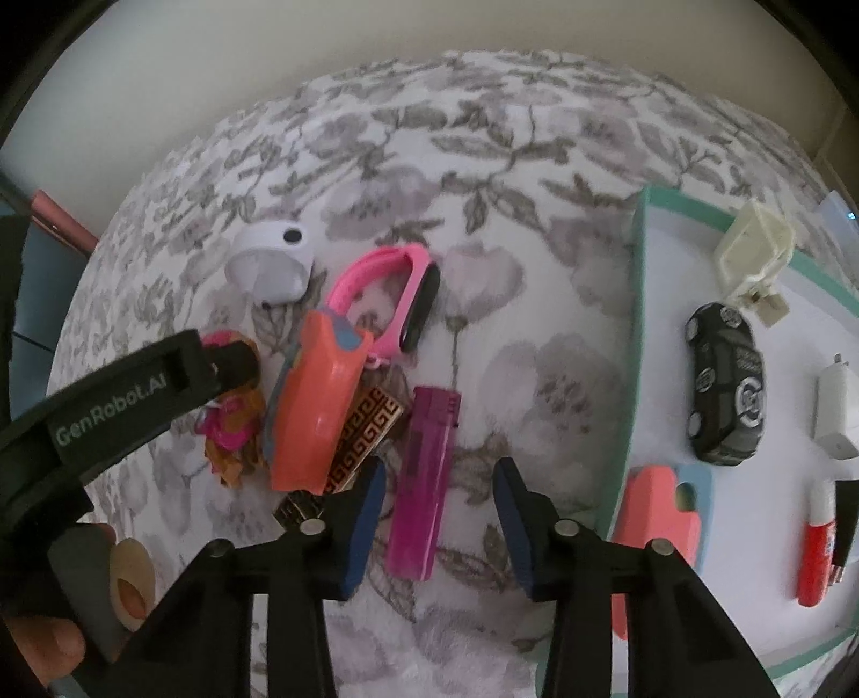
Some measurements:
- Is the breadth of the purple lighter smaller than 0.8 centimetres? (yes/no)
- no
